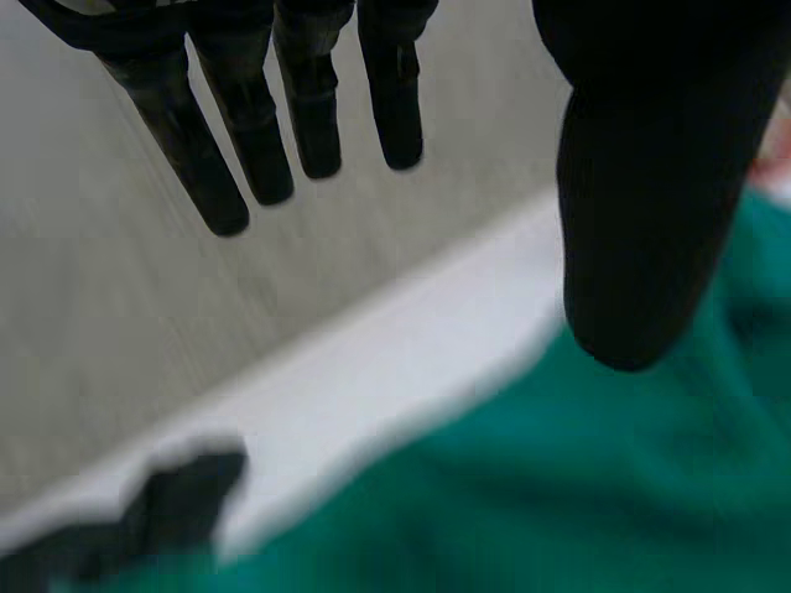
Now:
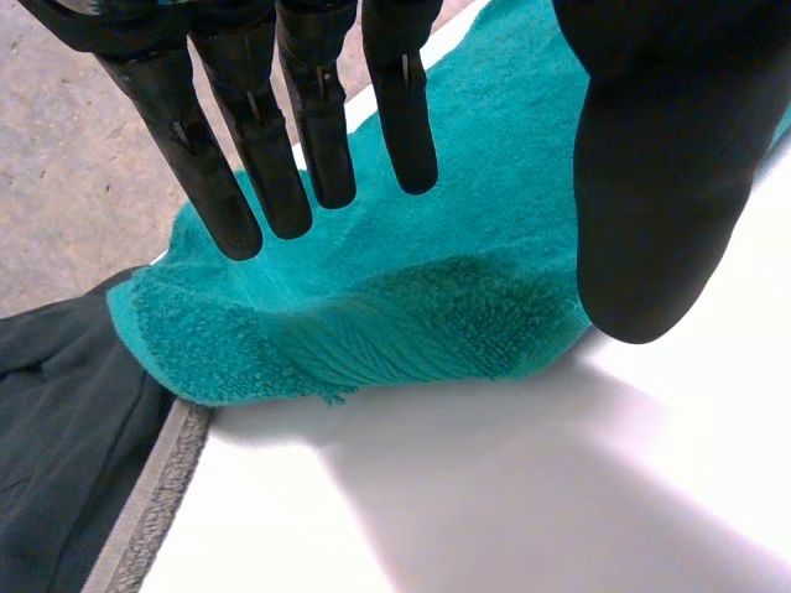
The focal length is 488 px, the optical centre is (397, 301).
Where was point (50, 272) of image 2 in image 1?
out of view
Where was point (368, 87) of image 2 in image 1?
[361, 300]
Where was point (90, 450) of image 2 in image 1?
out of view
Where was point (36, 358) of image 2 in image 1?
out of view
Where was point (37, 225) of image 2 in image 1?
out of view
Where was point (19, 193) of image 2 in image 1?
out of view
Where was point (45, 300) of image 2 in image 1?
out of view
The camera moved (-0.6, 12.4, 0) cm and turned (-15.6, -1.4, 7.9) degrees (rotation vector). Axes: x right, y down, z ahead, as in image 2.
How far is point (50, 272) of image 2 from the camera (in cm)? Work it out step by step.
In image 1: out of view, so can't triangulate
Estimated depth ~ 58.5 cm
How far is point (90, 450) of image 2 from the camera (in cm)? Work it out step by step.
In image 1: out of view, so can't triangulate
Estimated depth ~ 20.8 cm
